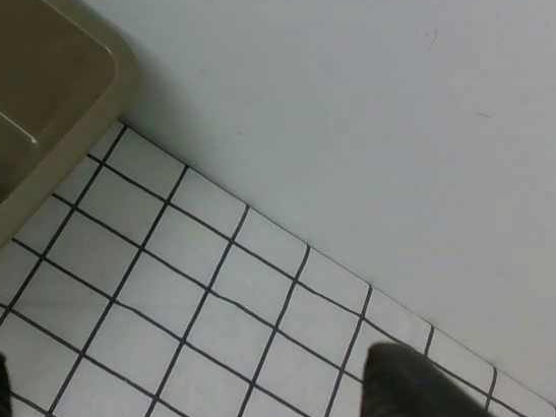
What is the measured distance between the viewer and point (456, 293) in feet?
1.935

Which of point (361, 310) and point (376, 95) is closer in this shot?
point (376, 95)

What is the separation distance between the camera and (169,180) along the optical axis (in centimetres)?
58.4

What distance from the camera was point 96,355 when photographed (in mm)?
506

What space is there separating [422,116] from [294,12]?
0.287ft

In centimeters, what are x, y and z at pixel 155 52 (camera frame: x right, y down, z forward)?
(-7.2, -9.2, 53.8)

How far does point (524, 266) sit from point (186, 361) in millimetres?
200

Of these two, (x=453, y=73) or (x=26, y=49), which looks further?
(x=26, y=49)

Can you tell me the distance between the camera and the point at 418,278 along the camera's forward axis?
59.4 cm

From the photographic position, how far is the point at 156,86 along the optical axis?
55.8cm

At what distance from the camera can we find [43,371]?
487 mm

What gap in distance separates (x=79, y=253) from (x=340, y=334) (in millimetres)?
169

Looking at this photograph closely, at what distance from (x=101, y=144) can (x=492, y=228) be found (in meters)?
0.239

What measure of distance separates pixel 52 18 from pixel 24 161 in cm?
9.1

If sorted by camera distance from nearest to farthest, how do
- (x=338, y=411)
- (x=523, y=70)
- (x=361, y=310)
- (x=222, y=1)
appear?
1. (x=523, y=70)
2. (x=222, y=1)
3. (x=338, y=411)
4. (x=361, y=310)

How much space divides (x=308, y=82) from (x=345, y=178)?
7.0 centimetres

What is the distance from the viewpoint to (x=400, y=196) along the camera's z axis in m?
0.549

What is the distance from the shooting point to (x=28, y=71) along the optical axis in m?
0.528

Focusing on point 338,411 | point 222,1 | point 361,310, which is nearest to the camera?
point 222,1

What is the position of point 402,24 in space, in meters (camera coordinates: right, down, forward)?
(0.060, -0.091, 0.463)

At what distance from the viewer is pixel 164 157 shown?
59.1 cm

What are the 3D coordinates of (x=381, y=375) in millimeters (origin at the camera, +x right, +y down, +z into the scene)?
(12, 19, 109)
